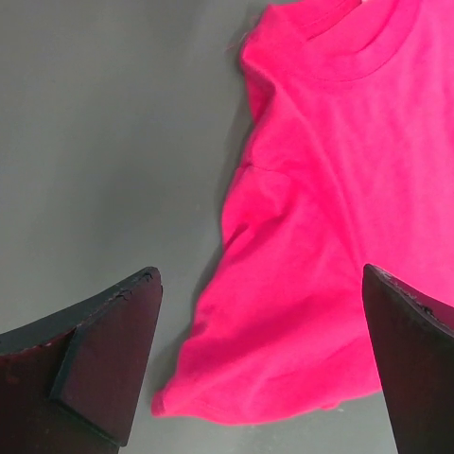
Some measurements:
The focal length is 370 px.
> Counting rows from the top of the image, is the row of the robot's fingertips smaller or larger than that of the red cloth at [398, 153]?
larger
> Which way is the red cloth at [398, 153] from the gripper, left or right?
right
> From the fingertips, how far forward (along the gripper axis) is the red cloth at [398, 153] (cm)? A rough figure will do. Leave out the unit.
15
